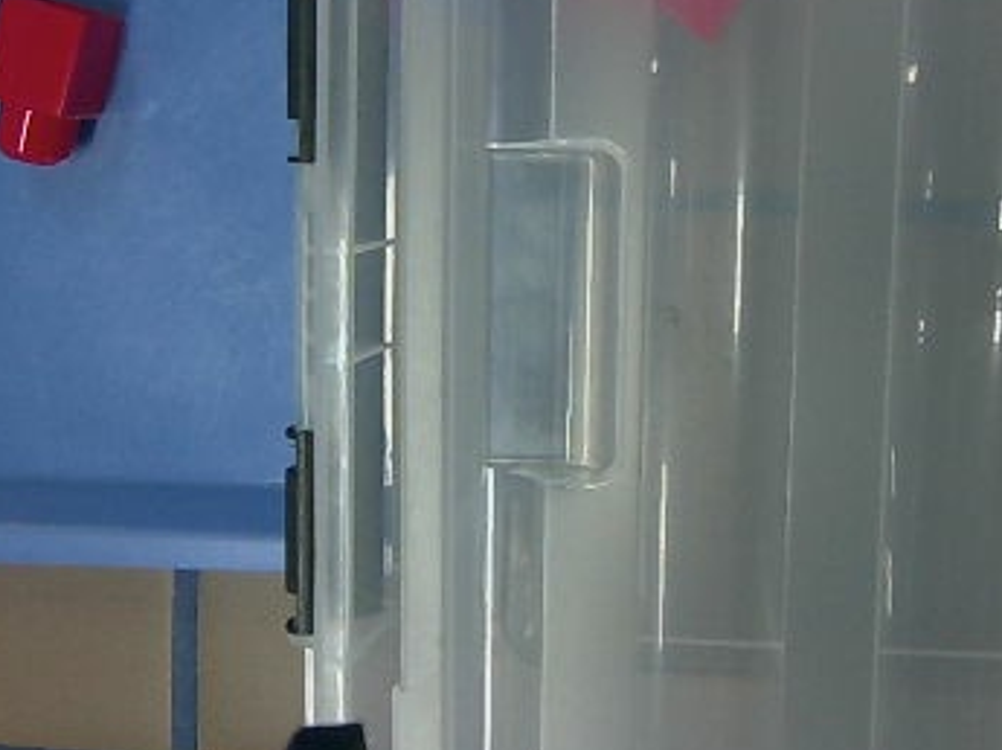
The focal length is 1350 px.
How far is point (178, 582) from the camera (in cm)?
51.6
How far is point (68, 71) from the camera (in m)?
0.468
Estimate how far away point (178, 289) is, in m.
0.503
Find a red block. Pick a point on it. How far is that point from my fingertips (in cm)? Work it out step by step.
Where the fingertips would meet: pixel (771, 747), depth: about 16.0 cm
Red block: pixel (50, 68), depth: about 46.7 cm
Ahead = object depth - fingertip depth = 46.7 - 16.0 = 30.7 cm
Right of the fingertips: about -22.6 cm
Down from the fingertips: about -12.5 cm
Total distance = sqrt(ahead^2 + right^2 + down^2) = sqrt(30.7^2 + (-22.6)^2 + (-12.5)^2) = 40.1 cm
